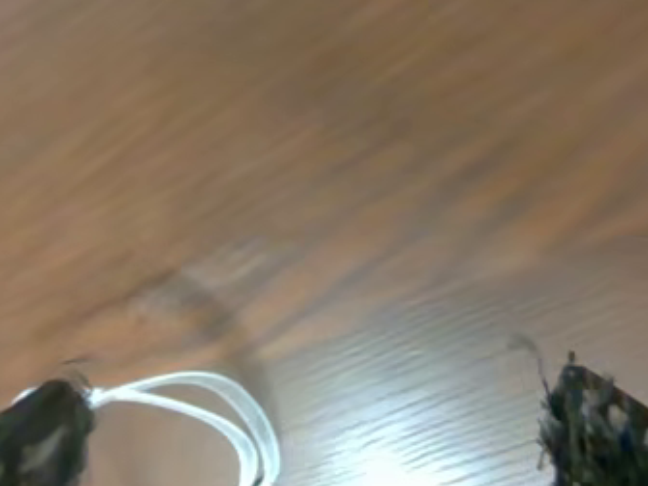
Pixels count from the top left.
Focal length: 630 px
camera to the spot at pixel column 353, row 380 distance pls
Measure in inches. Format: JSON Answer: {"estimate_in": 11.2}
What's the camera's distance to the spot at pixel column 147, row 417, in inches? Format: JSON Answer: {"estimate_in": 12.5}
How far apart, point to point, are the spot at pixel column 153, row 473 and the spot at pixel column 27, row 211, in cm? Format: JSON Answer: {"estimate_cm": 15.0}
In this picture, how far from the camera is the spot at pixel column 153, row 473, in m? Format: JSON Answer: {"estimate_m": 0.321}
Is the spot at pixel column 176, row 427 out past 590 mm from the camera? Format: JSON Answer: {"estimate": false}
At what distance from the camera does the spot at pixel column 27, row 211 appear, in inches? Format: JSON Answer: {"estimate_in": 12.6}
